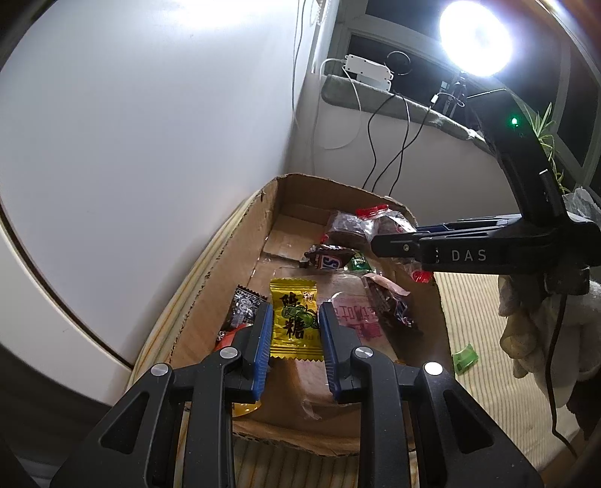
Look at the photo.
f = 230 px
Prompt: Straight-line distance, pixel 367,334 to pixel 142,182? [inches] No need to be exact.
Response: 8 in

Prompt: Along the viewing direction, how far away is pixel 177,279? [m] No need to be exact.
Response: 0.21 m

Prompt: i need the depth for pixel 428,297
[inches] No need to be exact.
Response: 7 in

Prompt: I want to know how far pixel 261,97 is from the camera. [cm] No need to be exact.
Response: 28 cm

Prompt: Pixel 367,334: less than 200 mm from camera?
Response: yes

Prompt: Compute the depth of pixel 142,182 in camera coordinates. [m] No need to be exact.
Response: 0.13 m

